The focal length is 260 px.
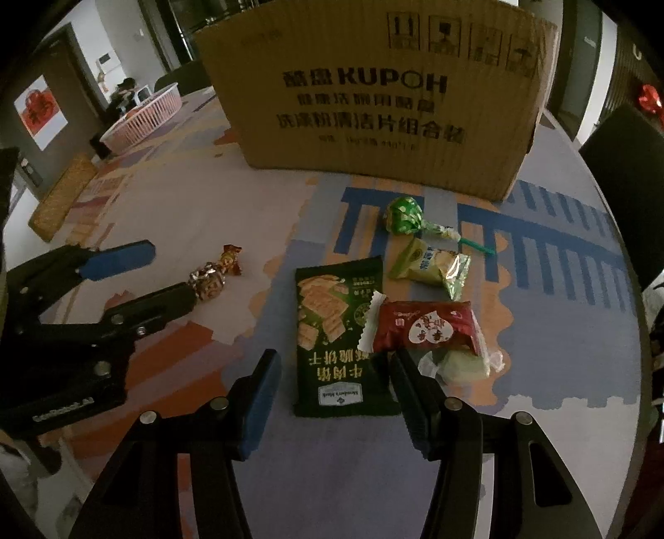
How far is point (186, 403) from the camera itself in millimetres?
131

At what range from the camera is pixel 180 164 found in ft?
0.90

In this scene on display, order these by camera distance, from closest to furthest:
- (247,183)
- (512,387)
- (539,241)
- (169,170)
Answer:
1. (512,387)
2. (539,241)
3. (247,183)
4. (169,170)

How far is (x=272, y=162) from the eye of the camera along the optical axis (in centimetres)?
21.0

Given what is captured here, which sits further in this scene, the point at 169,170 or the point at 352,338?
the point at 169,170

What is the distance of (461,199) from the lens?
17.4 cm

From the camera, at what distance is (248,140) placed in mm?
190

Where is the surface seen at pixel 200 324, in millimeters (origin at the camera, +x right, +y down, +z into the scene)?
(-92, 27, 156)

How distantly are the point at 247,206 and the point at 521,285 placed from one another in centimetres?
21.9

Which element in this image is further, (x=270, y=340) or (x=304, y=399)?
(x=270, y=340)

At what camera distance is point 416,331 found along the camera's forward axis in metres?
0.11

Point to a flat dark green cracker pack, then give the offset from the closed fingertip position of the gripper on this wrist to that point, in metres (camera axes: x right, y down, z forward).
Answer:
(332, 324), offset (-0.003, -0.017, 0.003)

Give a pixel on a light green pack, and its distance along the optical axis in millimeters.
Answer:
[431,265], 136 millimeters

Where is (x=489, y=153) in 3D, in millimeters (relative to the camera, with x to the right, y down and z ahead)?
(102, -88, 131)

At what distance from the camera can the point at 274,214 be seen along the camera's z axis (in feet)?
0.63

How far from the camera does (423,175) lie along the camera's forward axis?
0.17 m

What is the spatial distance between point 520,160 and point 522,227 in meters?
0.06

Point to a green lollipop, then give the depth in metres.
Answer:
(402, 214), 0.146 metres

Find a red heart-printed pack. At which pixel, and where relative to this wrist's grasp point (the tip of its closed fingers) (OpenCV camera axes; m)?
(427, 328), offset (0.042, -0.017, -0.016)

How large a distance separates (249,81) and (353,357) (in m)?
0.20

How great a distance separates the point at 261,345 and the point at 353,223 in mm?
102
